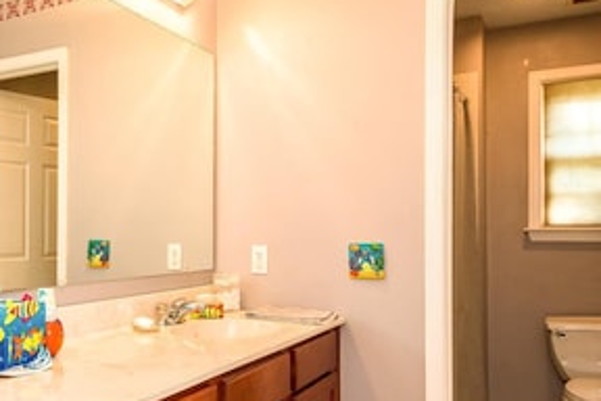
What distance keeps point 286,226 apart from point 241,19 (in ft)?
2.85

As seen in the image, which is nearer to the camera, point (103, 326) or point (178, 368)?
point (178, 368)

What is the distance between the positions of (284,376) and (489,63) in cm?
284

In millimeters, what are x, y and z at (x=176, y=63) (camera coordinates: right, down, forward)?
(-486, -524, 2226)

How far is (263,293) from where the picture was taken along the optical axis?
7.73 feet

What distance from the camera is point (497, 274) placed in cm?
384

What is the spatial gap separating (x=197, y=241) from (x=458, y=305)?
163cm

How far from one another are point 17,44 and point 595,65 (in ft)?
10.8

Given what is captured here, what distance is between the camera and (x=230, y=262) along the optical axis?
7.92 ft

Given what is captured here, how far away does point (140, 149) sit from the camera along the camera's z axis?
2078 mm

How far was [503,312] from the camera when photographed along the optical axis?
3826 millimetres

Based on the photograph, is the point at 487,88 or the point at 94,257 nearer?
the point at 94,257

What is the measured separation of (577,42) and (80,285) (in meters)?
3.23

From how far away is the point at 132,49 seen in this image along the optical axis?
78.9 inches

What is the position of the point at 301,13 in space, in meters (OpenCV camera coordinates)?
(-0.02, -0.71, 2.35)

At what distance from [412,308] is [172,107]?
1.14 m

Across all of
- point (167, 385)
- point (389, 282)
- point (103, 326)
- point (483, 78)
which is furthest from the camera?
point (483, 78)

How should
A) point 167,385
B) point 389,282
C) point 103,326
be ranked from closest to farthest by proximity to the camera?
point 167,385
point 103,326
point 389,282

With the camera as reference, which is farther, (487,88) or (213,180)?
(487,88)

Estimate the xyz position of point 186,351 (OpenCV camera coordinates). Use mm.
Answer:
(-310, 410, 1533)

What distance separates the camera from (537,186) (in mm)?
3804

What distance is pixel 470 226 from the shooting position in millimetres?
3593

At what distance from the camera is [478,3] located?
3.45 metres
